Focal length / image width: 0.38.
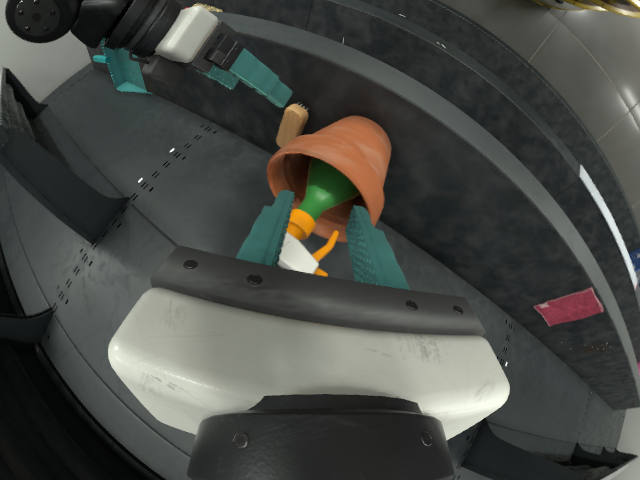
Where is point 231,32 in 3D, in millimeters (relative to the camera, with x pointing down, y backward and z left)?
(-178, -144, 76)

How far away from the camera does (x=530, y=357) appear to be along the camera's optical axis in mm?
437

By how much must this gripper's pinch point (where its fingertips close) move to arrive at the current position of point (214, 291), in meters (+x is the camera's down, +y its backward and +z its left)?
(0.035, 0.125, 0.029)

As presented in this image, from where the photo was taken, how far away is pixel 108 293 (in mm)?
313

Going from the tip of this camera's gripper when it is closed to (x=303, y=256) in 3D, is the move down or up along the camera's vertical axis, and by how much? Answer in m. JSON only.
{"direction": "down", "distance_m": 0.038}

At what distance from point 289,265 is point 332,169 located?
132 millimetres

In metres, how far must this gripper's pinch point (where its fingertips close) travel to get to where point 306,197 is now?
0.108

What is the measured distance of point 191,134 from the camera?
0.479 metres

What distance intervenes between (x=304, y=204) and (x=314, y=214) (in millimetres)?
17

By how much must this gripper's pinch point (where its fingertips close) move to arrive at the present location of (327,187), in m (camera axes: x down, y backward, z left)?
(-0.042, -0.102, -0.008)

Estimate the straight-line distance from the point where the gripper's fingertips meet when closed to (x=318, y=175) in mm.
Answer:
123

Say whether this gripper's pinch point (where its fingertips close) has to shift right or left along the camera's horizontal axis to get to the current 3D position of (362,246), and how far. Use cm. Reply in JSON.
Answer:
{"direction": "right", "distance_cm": 2.3}

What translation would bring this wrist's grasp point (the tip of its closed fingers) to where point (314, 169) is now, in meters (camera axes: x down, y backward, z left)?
(-0.068, -0.113, 0.008)

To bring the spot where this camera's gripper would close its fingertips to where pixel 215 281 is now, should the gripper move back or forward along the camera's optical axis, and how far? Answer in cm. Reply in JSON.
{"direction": "back", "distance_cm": 12.1}

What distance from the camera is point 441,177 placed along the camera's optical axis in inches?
12.78

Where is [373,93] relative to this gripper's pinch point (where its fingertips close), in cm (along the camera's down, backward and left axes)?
(-17.5, -9.3, -7.1)

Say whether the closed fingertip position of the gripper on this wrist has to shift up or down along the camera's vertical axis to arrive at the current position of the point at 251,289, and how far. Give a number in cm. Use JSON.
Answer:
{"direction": "down", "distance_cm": 3.5}

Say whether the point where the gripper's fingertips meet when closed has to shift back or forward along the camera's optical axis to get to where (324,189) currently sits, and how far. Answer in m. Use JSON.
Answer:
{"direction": "forward", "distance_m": 0.100}

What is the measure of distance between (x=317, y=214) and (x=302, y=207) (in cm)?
2.0

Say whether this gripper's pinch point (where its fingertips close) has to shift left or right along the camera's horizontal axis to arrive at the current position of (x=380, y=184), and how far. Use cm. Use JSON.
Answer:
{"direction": "right", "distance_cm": 6.7}
